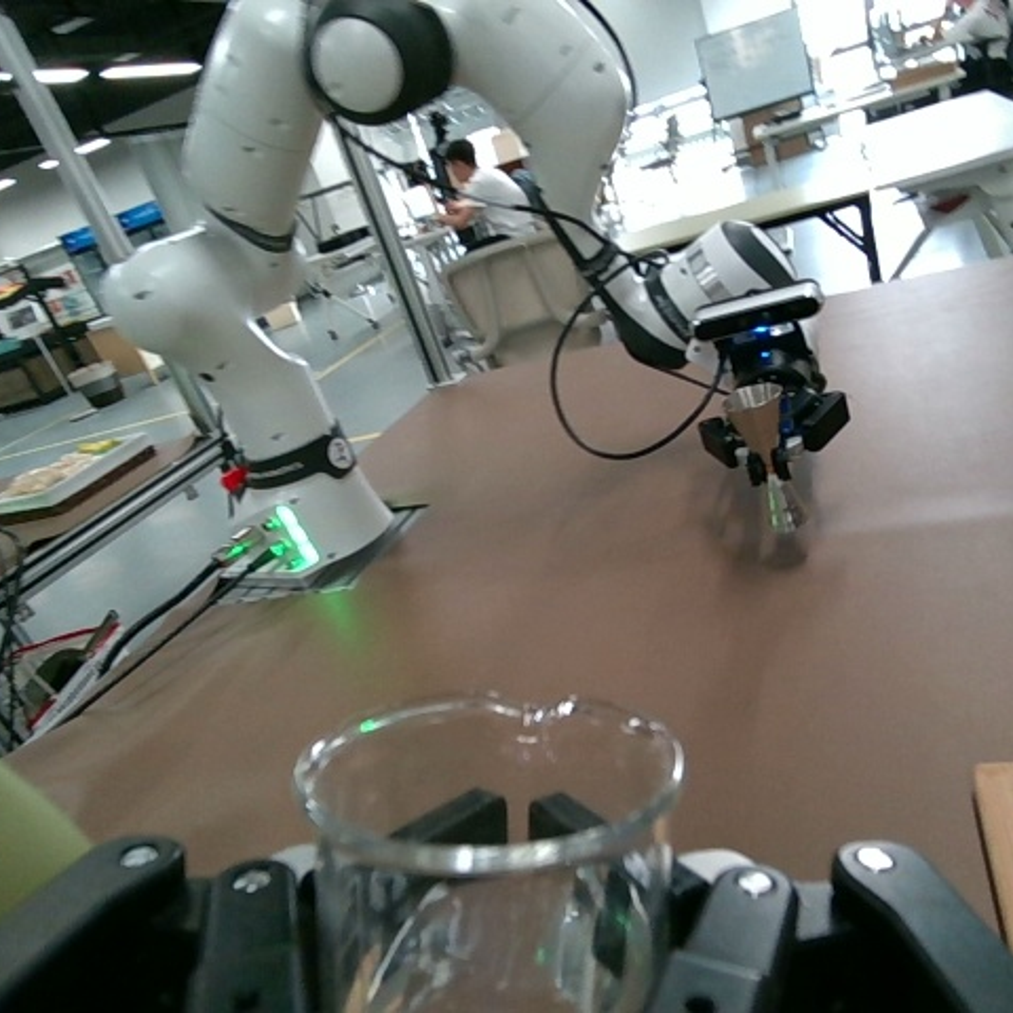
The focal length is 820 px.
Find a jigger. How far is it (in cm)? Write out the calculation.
Location: (752, 406)
Edge pixels: (750, 384), (777, 532)
Apparent size = √((777 − 750)² + (532 − 384)²) = 150 px
Real size ≈ 13.2 cm
Depth = focal length × real size ÷ apparent size = 820 × 13.2 ÷ 150 = 72.2 cm
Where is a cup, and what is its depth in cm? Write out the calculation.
Location: (494, 866)
Edge pixels: (319, 854), (672, 854)
Apparent size = 672 − 319 = 353 px
Real size ≈ 4.7 cm
Depth = focal length × real size ÷ apparent size = 820 × 4.7 ÷ 353 = 10.9 cm
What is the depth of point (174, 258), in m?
0.789
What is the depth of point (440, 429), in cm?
135.1
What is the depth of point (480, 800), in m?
0.136
